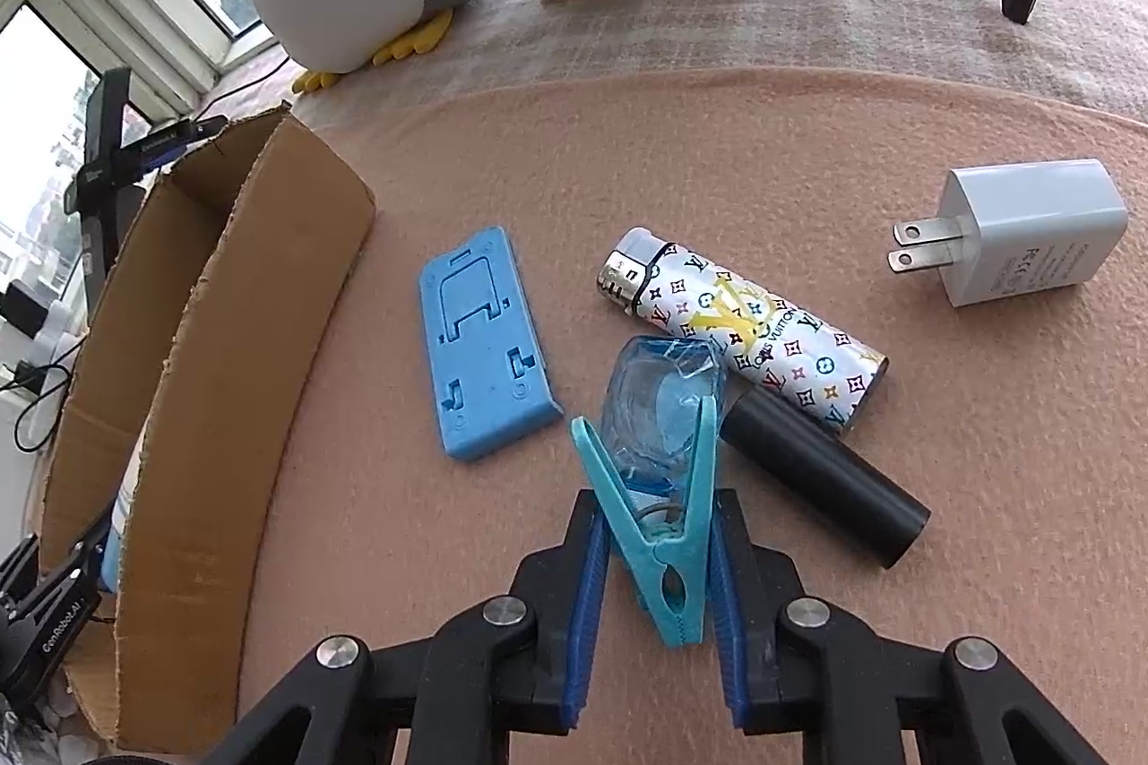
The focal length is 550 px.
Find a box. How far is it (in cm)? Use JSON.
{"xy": [241, 248], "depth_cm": 14.5}
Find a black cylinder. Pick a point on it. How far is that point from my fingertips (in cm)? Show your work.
Where the fingertips would meet: pixel (659, 515), depth ≈ 12.9 cm
Black cylinder: pixel (764, 426), depth ≈ 12.0 cm
Forward = object depth − fingertip depth = 12.0 − 12.9 = -0.9 cm
Right of the fingertips ≈ 2.3 cm
Down from the fingertips ≈ -2.2 cm
Total distance = √(forward² + right² + down²) = √((-0.9)² + 2.3² + (-2.2)²) = 3.3 cm
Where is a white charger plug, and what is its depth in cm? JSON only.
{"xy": [1018, 227], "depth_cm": 10.2}
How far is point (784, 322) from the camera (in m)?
0.133
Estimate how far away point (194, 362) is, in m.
0.132
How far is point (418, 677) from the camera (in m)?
0.067
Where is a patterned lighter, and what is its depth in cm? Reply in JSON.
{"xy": [769, 341], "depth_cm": 13.3}
